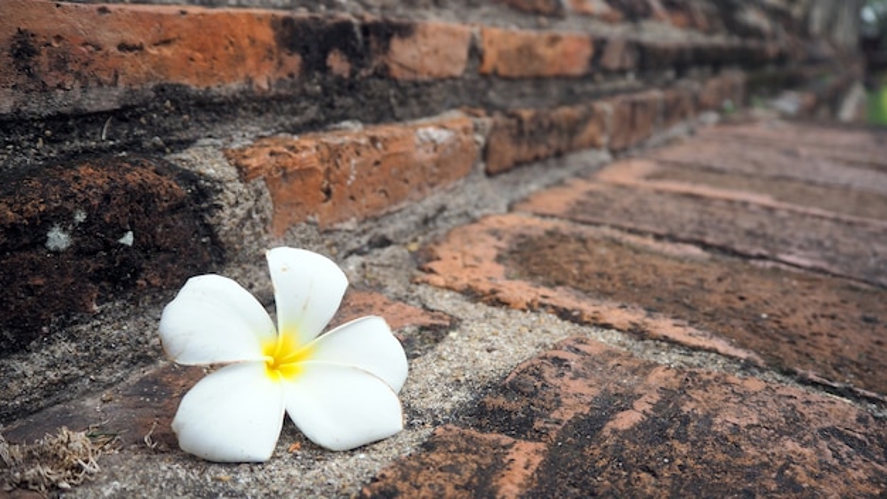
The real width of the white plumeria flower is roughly seven centimetres.
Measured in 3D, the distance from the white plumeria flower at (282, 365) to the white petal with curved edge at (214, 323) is three centimetres.
